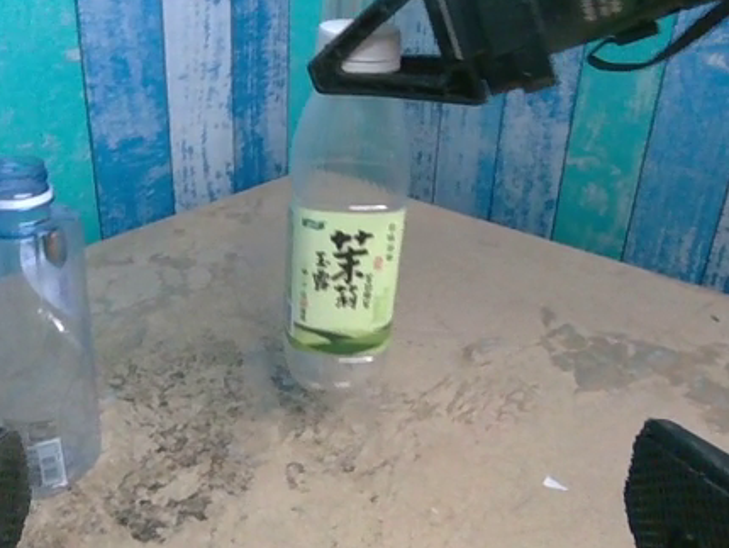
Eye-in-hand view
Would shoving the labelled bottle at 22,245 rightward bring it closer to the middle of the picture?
Yes.
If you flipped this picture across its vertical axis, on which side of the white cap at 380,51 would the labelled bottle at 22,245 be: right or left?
Right.
